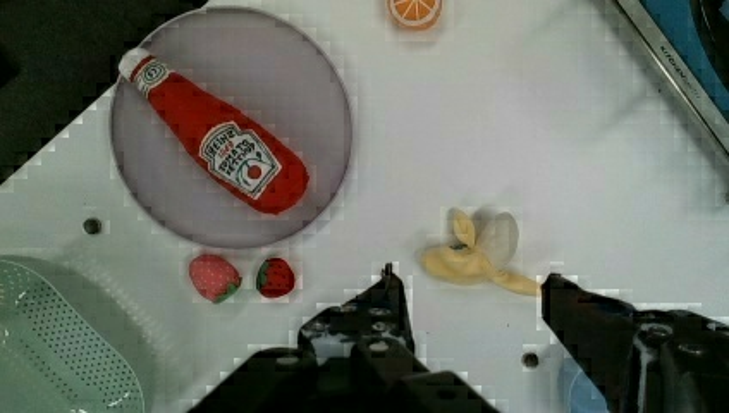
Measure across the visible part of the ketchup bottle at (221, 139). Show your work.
Actual span ≈ 22.2 cm
Edge pixels: (121, 62), (297, 199)
Apparent span = √((297 − 121)² + (199 − 62)²) = 223 px
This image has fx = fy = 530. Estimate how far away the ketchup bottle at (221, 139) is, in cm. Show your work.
Depth = focal length × actual span / apparent span = 530 × 22.2 / 223 = 52.8 cm
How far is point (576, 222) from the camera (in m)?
0.559
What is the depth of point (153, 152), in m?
0.552
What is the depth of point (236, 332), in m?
0.554
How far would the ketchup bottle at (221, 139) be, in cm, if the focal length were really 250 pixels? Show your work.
Depth = focal length × actual span / apparent span = 250 × 22.2 / 223 = 24.9 cm
